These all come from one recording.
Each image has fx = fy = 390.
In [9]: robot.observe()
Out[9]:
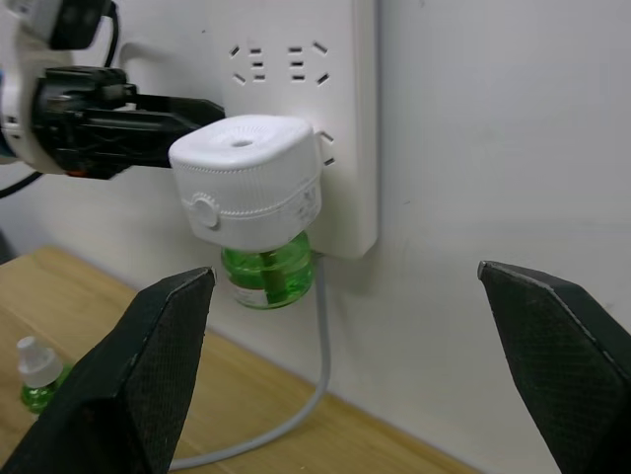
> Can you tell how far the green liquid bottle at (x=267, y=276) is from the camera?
It's 6.9 inches away.
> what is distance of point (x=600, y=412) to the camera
It's 2.4 inches away.
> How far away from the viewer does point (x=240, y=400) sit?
Roughly 14.1 inches from the viewpoint.
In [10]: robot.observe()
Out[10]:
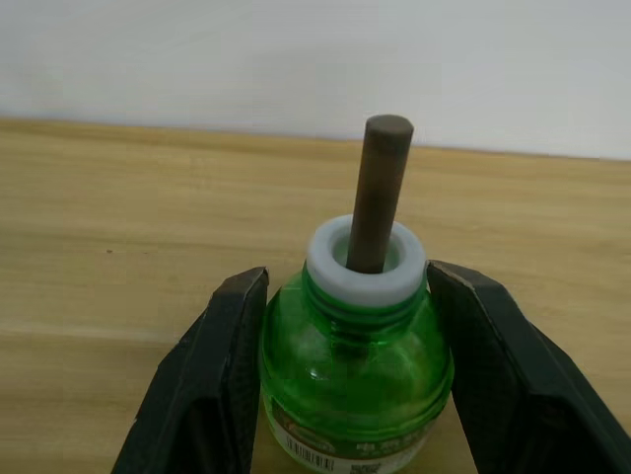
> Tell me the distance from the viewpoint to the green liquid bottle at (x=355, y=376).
That's 3.0 inches.
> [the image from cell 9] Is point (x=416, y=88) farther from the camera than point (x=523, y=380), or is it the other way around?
The more distant is point (x=416, y=88).
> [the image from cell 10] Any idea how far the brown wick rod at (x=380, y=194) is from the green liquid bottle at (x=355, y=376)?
About 1.4 inches apart.
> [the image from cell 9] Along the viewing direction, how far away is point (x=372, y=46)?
Maybe 6.6 inches.
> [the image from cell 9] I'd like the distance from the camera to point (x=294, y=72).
It's roughly 7.0 inches from the lens.
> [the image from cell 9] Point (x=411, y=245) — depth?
Somewhere near 8.9 inches.
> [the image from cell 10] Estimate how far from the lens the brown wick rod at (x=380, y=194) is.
About 2.7 inches from the camera.
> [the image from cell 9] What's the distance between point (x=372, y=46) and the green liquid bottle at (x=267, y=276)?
About 4.4 inches.
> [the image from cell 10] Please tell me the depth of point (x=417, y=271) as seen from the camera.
The depth is 3.0 inches.
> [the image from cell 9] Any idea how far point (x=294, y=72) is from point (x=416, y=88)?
Approximately 2.4 inches.
